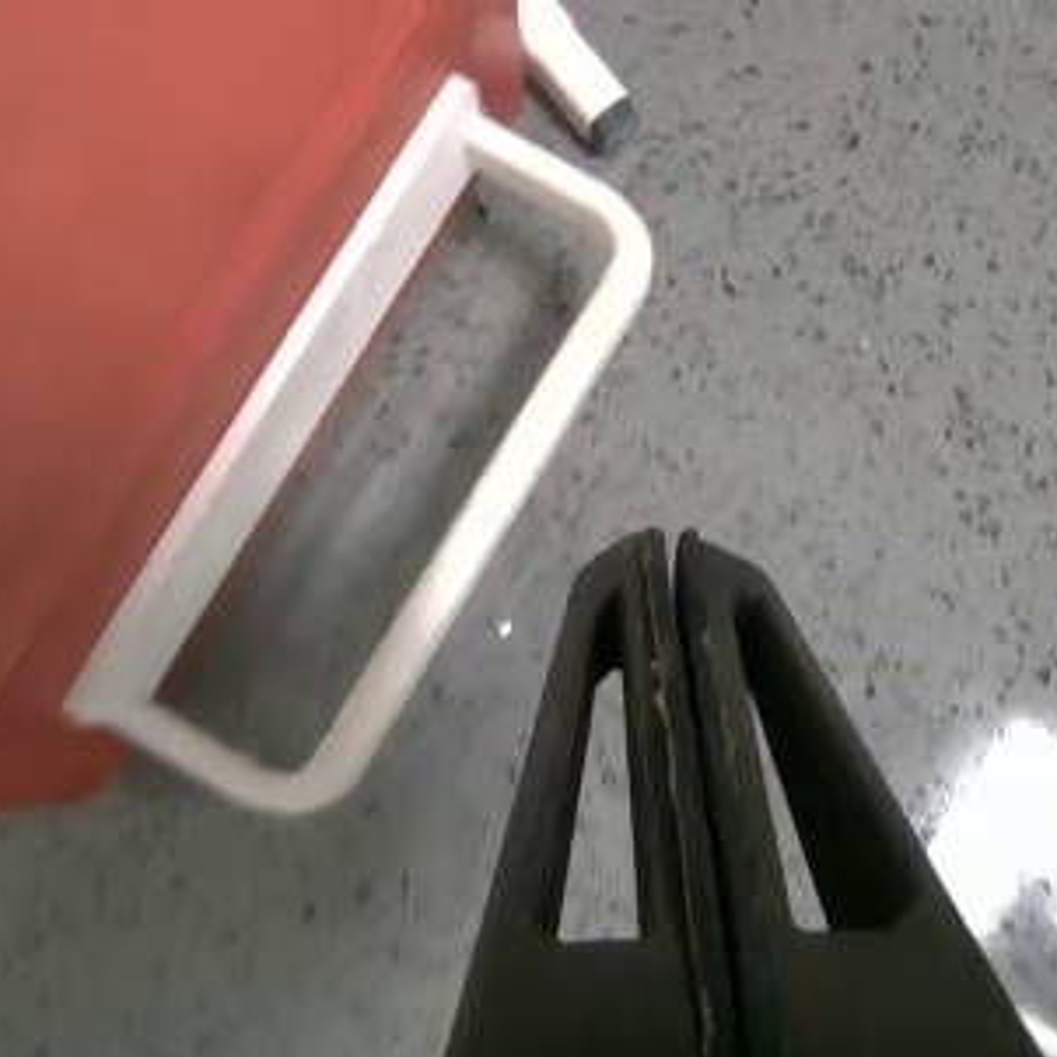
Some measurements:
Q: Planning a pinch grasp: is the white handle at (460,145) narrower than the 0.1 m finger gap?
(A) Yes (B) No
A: A
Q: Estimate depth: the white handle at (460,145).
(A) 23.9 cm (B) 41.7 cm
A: A
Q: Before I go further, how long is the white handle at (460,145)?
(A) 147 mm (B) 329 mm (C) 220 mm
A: A
